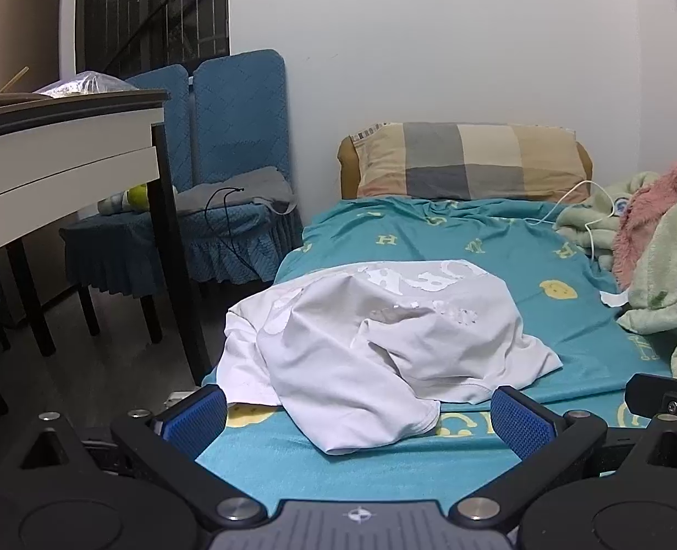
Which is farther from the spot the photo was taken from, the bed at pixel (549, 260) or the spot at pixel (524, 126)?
the spot at pixel (524, 126)
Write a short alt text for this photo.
A crumpled white garment lies on a teal bed in a small room, seen from between the jaws of a gripper.
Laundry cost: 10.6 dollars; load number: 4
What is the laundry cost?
The laundry cost is 10.6 dollars.
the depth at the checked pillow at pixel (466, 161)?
111.4 centimeters
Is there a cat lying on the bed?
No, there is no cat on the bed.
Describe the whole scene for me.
A bed with a teal sheet patterned in yellow stands against a pale wall, with a crumpled white garment on it and a pillow at the far end. To the left are blue-covered chairs and a table with dark legs, and soft pink and pale green fabric is piled on the right. Black gripper parts with blue pads show along the bottom.
